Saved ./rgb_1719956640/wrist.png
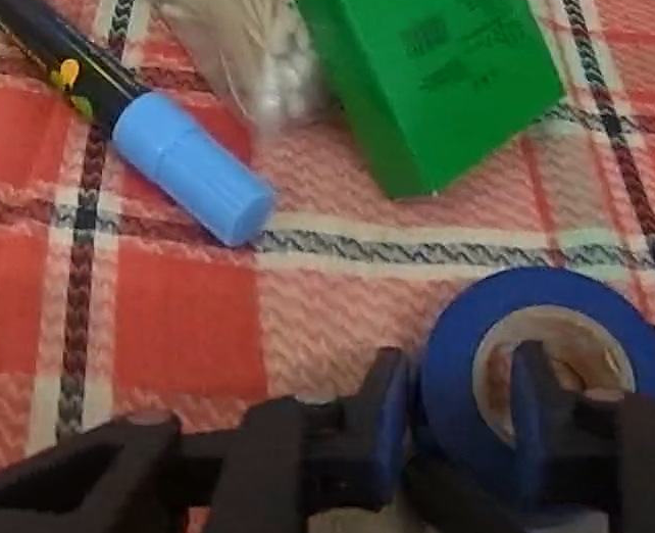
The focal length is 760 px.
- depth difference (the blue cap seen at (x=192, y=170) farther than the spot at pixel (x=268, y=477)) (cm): 9
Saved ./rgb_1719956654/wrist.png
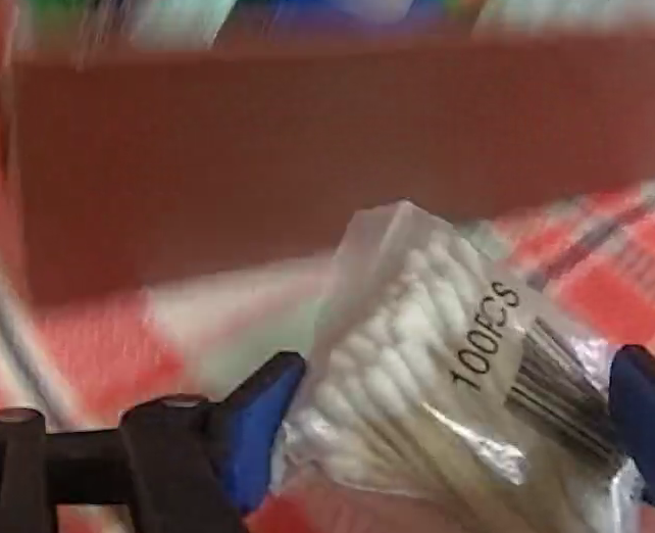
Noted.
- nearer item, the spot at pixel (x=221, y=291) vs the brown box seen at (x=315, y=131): brown box seen at (x=315, y=131)
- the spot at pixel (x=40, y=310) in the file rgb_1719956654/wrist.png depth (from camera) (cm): 21
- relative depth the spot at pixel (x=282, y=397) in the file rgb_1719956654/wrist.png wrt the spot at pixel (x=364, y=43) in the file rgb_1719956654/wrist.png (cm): -3
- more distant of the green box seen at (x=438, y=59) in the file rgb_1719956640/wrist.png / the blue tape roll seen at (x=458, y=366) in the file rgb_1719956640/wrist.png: green box
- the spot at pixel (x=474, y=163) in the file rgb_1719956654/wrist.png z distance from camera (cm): 23
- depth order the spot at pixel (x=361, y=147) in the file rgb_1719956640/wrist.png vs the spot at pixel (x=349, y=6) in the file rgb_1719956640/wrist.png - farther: spot at pixel (x=361, y=147) in the file rgb_1719956640/wrist.png
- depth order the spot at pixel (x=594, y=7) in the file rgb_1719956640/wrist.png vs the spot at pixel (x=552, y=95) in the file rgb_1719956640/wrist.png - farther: spot at pixel (x=594, y=7) in the file rgb_1719956640/wrist.png
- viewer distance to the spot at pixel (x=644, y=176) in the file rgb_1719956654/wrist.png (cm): 29
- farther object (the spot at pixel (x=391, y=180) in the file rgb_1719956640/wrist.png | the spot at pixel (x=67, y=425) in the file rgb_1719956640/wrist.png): spot at pixel (x=391, y=180) in the file rgb_1719956640/wrist.png
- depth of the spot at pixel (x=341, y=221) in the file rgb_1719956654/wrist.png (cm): 23
